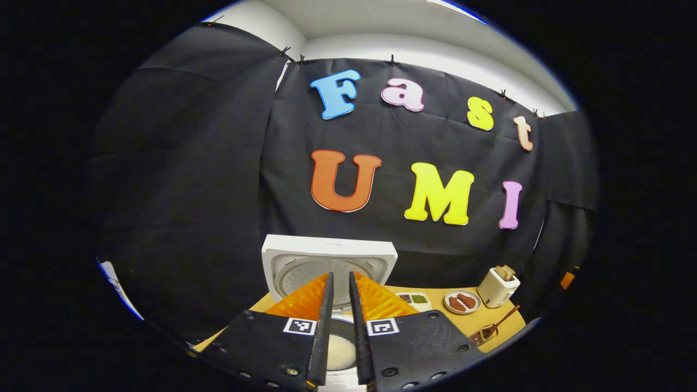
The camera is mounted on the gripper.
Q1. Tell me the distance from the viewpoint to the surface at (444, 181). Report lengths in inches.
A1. 26.8

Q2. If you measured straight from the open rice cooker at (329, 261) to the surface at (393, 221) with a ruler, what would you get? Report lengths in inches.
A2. 20.8

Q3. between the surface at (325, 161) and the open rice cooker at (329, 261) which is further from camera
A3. surface at (325, 161)

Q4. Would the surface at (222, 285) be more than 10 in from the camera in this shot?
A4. yes

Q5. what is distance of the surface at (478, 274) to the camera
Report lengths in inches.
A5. 25.5

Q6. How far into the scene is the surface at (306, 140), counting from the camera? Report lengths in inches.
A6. 30.7

